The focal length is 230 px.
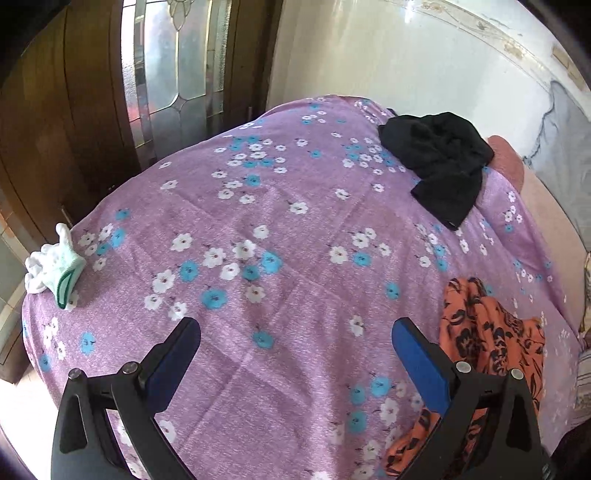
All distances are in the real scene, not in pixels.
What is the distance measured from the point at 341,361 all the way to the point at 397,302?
0.342 ft

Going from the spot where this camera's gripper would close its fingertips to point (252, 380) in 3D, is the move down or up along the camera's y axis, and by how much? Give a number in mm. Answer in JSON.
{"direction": "down", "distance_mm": 74}

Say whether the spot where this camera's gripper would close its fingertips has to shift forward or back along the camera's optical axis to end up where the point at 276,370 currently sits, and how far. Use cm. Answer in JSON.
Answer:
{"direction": "forward", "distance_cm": 5.0}

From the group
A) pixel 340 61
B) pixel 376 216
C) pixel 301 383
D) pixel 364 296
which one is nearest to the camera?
pixel 301 383

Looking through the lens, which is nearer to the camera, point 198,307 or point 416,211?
point 198,307

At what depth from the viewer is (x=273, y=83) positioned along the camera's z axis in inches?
31.19

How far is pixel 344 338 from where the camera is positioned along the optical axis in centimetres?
21.3

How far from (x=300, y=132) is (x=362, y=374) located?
450mm

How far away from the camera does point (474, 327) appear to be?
0.208 metres

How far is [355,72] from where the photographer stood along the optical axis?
0.677 m

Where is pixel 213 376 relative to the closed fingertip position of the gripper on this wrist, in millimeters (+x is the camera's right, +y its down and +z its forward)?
(-70, 71, 36)

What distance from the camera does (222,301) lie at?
211mm

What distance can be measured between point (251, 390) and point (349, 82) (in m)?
1.021

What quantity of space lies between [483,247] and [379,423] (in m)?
0.402

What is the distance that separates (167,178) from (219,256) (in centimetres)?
17.6

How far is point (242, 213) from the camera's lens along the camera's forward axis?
0.935 ft

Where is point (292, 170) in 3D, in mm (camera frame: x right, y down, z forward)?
(-4, -136, 359)

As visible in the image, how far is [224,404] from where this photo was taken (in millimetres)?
154

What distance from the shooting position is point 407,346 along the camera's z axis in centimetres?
8.8

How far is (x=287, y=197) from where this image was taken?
31.9 cm

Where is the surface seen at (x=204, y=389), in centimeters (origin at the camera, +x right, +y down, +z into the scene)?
(-7.6, 11.6, 15.8)

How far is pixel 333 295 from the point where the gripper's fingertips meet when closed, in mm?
118

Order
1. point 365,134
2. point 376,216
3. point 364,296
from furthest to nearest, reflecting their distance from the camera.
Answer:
point 365,134 > point 376,216 > point 364,296

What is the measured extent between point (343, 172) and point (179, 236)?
0.289 meters

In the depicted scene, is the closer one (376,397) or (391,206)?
(376,397)

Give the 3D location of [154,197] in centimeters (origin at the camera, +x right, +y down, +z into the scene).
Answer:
(-19.8, -7.9, 27.3)
